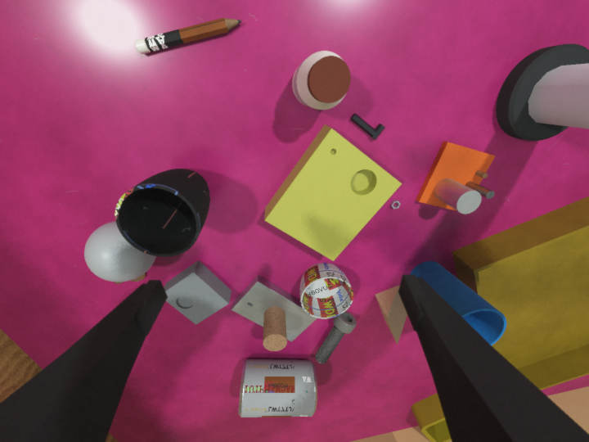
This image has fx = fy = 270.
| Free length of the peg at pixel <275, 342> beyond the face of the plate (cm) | 4.7 |
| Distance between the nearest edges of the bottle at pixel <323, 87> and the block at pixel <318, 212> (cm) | 2.0 |
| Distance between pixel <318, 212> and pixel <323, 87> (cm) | 13.0 |
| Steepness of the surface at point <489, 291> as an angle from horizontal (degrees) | 0 |
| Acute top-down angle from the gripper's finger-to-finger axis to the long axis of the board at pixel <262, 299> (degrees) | 42 |
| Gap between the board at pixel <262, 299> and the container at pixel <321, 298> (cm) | 1.2 |
